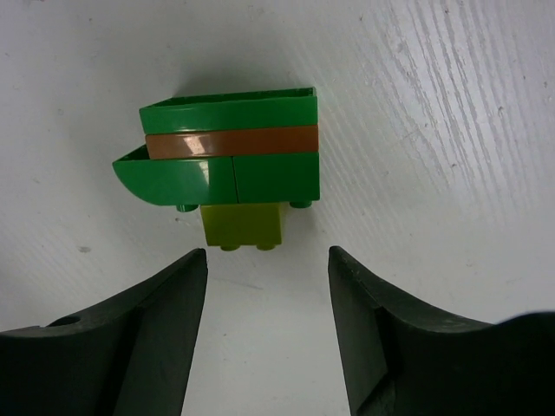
Cropping away the lower part of the picture bit by bit, which of the tiny yellow-green lego at (234, 225) or the sorted green lego at (284, 107) is the last to remain?
(A) the sorted green lego (B) the tiny yellow-green lego

A

If the photo is revealed on screen with a downward wipe, which of the green brick at (269, 178) or the sorted green lego at (284, 107) shows up first?
(A) the green brick (B) the sorted green lego

B

